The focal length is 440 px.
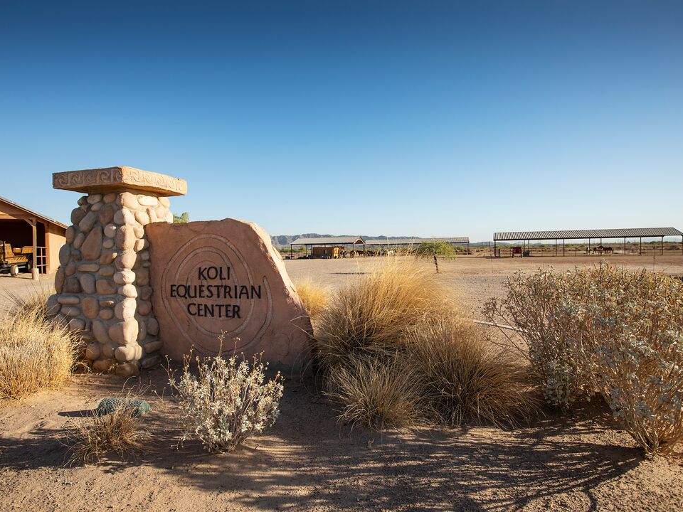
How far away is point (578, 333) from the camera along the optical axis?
355 centimetres

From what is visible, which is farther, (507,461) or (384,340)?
(384,340)

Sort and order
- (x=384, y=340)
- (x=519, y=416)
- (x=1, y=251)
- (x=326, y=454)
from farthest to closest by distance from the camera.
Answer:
1. (x=1, y=251)
2. (x=384, y=340)
3. (x=519, y=416)
4. (x=326, y=454)

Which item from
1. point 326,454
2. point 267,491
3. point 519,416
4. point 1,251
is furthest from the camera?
point 1,251

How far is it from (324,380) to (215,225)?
2118mm

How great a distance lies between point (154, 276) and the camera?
5309 mm

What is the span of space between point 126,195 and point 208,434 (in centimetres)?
326

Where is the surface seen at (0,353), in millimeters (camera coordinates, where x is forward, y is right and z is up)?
(3981, -3208, -921)

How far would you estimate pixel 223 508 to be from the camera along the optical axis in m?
2.51

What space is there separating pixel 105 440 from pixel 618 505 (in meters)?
3.31

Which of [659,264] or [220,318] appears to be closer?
[220,318]

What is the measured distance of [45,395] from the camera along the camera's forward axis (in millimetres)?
4123

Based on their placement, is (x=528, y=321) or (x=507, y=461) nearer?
(x=507, y=461)

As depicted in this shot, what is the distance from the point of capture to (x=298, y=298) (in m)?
4.91

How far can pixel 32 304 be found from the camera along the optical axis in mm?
5814

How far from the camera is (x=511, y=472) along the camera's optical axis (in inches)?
114

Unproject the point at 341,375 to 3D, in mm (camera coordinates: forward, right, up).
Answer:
(4147, -1, -1140)

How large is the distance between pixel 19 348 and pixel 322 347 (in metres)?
2.97

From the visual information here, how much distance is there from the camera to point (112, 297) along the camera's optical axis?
4941 millimetres

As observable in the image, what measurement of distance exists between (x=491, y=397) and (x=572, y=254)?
46.0m

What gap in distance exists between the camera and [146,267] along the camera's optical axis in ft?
17.3

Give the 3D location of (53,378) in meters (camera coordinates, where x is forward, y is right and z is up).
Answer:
(4.26, -2.88, -1.23)

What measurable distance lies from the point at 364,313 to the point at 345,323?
235mm
